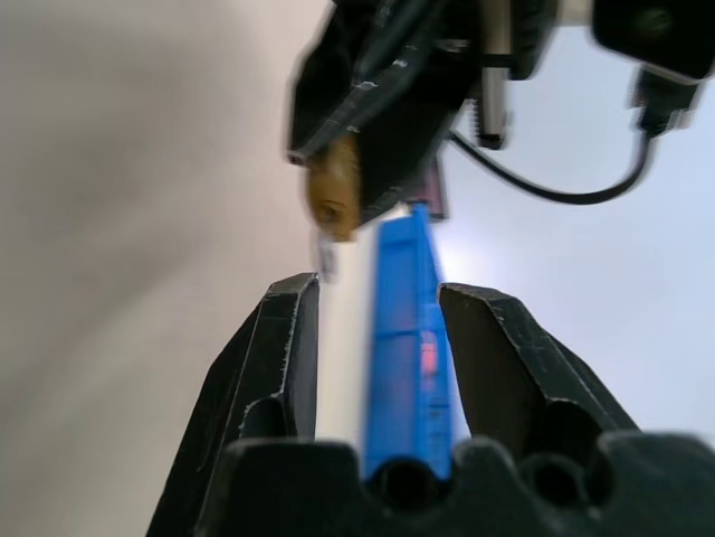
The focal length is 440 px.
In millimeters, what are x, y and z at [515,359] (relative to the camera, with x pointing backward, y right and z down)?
(-68, 25, 14)

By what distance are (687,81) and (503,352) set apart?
0.320ft

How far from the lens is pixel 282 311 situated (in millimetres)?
77

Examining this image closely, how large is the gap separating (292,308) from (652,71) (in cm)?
11.5

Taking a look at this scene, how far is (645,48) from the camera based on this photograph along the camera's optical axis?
112mm

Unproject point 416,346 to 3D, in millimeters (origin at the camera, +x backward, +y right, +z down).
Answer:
(-429, 62, 76)

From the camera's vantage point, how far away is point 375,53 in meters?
0.090

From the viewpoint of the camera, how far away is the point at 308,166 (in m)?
0.104

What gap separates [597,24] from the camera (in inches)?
4.53

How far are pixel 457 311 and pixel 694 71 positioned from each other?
8.7cm

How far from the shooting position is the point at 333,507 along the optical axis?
51 millimetres

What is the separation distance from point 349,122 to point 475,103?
0.060 m

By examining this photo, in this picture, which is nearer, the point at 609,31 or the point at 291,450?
the point at 291,450

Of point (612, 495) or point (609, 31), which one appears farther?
point (609, 31)

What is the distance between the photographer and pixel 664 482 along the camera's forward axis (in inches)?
1.99

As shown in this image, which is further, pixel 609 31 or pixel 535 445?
pixel 609 31

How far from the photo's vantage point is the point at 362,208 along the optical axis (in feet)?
0.401

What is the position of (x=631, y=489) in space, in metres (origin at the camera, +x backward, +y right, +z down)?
(-0.050, 0.032, 0.026)

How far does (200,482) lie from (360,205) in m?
0.081

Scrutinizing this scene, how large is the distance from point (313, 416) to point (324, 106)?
62 mm

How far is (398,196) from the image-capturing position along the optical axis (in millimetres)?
126
